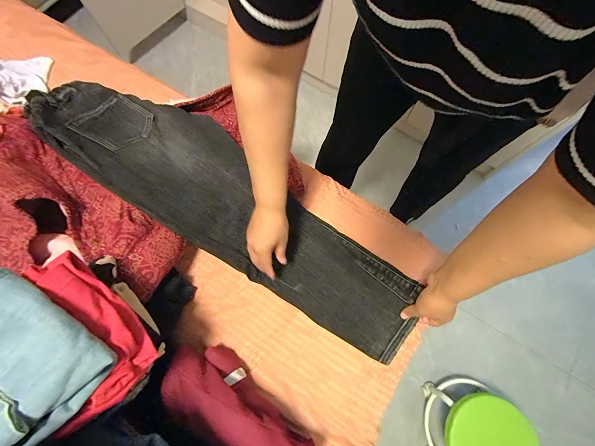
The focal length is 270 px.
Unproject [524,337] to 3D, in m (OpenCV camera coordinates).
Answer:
(0.916, 0.463, 1.100)

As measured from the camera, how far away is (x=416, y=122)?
106.0cm

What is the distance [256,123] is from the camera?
1.127 feet

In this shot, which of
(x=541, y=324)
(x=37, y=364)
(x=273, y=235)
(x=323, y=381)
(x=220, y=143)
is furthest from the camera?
(x=541, y=324)

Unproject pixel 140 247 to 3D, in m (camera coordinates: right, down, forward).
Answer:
(-0.273, 0.043, 0.474)

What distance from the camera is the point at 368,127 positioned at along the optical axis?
2.172 feet

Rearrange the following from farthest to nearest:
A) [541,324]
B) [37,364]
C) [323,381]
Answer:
1. [541,324]
2. [323,381]
3. [37,364]

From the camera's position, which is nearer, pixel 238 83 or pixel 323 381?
pixel 238 83

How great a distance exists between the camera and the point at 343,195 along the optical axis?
613 mm

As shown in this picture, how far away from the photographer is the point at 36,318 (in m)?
0.31

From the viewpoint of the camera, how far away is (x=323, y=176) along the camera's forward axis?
0.63 m

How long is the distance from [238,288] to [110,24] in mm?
1341

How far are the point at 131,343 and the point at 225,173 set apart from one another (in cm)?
34.1

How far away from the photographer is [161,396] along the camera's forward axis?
424mm

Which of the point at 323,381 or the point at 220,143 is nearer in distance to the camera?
the point at 323,381

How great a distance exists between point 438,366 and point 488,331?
282mm

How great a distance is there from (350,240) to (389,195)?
2.059 ft

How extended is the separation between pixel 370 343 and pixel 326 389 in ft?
0.40

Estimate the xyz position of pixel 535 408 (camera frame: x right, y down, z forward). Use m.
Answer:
(0.826, 0.644, 0.943)

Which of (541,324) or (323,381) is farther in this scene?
(541,324)

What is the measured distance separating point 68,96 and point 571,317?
1.87 meters

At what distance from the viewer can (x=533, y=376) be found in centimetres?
100.2

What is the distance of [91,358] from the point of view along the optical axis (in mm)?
316
